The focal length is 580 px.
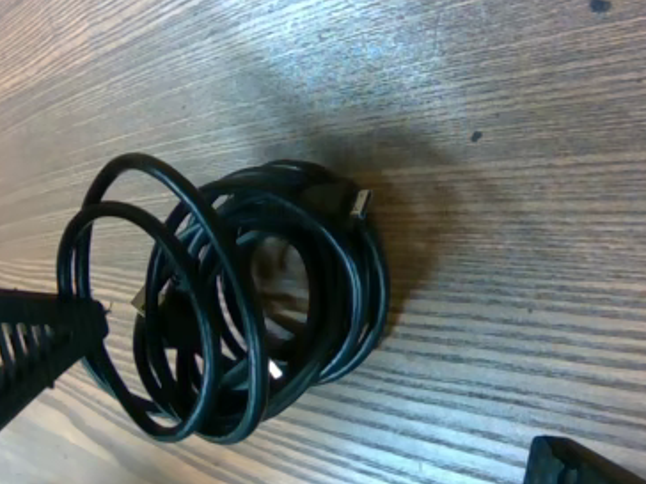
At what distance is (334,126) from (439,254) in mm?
61

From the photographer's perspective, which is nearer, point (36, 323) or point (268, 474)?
point (36, 323)

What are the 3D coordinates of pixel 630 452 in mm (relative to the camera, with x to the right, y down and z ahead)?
(89, 62, 176)

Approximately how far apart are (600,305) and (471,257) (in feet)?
0.13

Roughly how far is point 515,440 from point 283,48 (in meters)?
0.16

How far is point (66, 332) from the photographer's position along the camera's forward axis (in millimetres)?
207

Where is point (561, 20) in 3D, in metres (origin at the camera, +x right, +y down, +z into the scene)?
(0.064, -0.060, 0.164)

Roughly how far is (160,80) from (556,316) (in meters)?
0.20

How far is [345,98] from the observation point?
211 millimetres

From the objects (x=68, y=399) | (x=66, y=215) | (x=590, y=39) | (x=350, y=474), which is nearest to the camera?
(x=590, y=39)

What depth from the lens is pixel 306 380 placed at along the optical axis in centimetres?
19.2

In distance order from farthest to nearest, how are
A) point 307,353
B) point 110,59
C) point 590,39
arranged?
point 110,59 → point 307,353 → point 590,39

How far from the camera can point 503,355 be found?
7.65 inches

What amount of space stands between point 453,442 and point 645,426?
64 mm

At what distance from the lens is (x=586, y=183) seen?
0.552 feet

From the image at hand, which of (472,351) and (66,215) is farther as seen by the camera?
(66,215)

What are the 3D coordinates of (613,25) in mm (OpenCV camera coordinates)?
(74, -56, 156)

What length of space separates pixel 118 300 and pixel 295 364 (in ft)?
0.63

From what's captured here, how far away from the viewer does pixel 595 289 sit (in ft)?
0.56

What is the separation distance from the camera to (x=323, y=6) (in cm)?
20.9

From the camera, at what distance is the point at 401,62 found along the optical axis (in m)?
0.20

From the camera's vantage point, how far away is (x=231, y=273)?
0.529 ft
